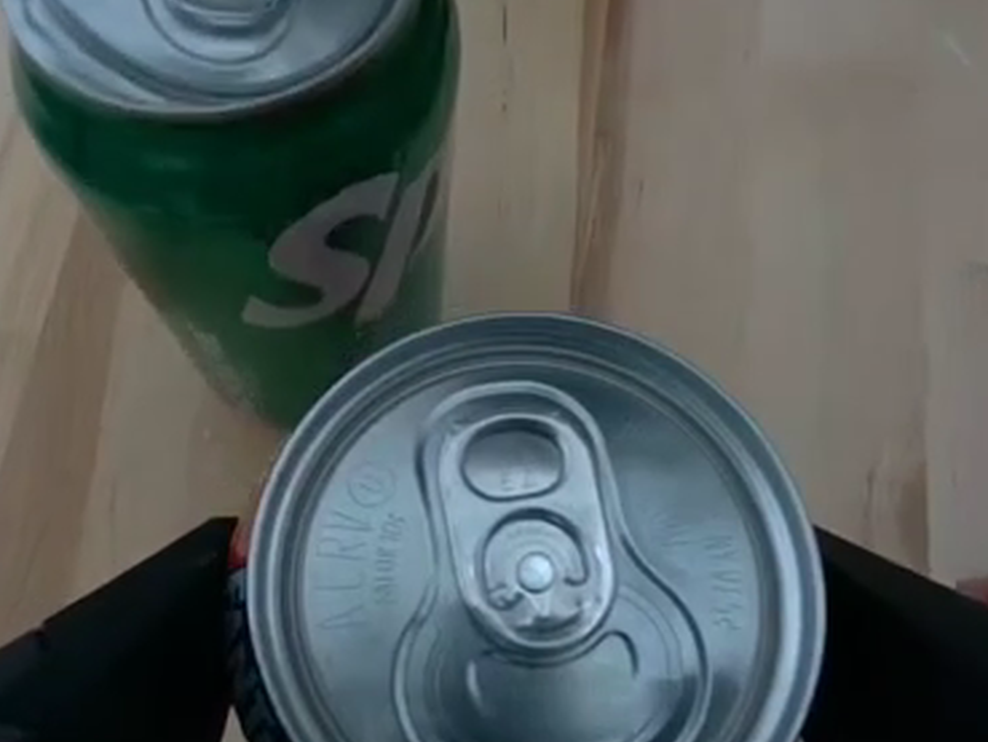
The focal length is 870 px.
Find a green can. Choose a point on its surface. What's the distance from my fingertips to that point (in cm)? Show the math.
Where the fingertips would meet: at (507, 567), depth ≈ 11.0 cm
Green can: at (239, 49), depth ≈ 11.0 cm
Forward = object depth - fingertip depth = 11.0 - 11.0 = 0.0 cm
Right of the fingertips ≈ -3.4 cm
Down from the fingertips ≈ -6.6 cm
Total distance = sqrt(forward^2 + right^2 + down^2) = sqrt(0.0^2 + (-3.4)^2 + (-6.6)^2) = 7.4 cm
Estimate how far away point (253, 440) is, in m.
0.220
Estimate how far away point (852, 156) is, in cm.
24.4
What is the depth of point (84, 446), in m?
0.220
